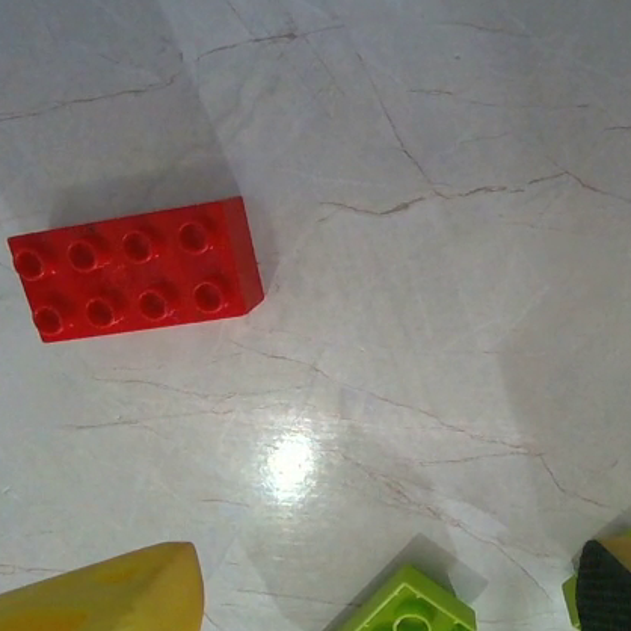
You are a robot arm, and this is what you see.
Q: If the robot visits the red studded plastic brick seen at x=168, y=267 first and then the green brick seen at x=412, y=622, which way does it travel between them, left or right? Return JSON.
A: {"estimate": "right"}
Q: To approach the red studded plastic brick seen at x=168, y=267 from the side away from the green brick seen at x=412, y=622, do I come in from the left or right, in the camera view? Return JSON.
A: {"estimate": "left"}
